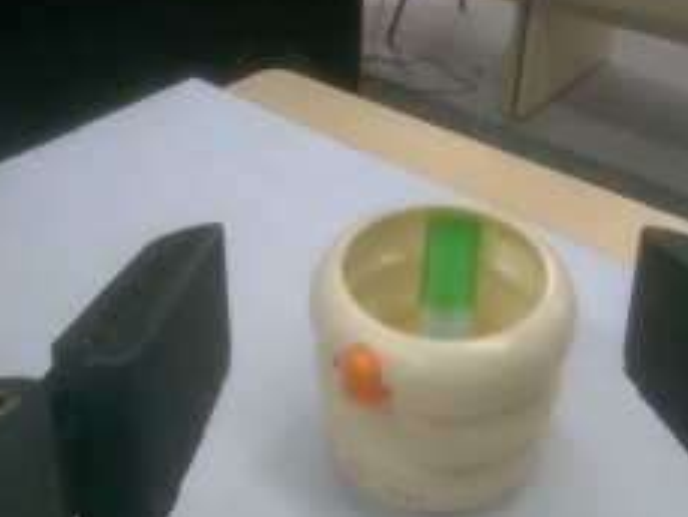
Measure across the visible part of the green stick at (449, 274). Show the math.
Actual span ≈ 2.3 cm
Edges: (421, 272), (475, 277)
Span in the image = √((475 − 421)² + (277 − 272)²) = 54 px
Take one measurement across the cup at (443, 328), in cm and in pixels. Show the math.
Actual span ≈ 12.6 cm
Edges: (443, 205), (443, 512)
Span in the image = 512 − 205 = 307 px
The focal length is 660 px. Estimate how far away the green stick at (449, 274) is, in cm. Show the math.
Depth = focal length × actual span / span in the image = 660 × 2.3 / 54 = 28.1 cm
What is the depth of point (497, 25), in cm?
245.6
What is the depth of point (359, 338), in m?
0.23
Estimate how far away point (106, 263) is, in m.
0.40
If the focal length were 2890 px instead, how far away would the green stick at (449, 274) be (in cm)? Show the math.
Depth = focal length × actual span / span in the image = 2890 × 2.3 / 54 = 123.1 cm
